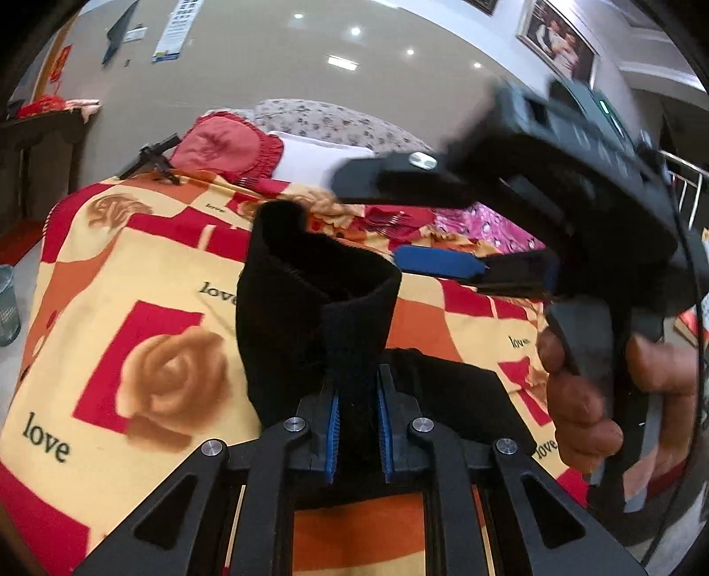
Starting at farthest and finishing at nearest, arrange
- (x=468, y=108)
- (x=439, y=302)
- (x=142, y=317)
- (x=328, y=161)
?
(x=468, y=108), (x=328, y=161), (x=439, y=302), (x=142, y=317)

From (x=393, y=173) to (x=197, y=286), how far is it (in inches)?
10.95

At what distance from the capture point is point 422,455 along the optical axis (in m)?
0.067

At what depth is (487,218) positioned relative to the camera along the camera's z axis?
111.3cm

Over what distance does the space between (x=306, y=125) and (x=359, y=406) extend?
1040mm

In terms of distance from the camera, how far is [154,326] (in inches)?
8.33

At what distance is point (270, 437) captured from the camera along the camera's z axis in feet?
0.226

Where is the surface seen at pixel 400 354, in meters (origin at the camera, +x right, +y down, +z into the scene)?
(0.038, 0.047, 0.245)

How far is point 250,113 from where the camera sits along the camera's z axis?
2.639 feet

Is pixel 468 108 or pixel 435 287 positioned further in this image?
pixel 468 108

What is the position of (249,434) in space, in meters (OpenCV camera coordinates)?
(-0.081, 0.098, 0.173)

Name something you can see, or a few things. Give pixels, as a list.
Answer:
- black pants (310, 310)

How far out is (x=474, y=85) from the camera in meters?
1.010

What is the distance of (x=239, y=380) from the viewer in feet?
0.690

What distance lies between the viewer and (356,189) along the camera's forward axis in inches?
3.57

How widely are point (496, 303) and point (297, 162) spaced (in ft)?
2.328

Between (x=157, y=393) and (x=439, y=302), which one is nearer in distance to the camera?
(x=157, y=393)

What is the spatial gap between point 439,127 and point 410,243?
0.760 m
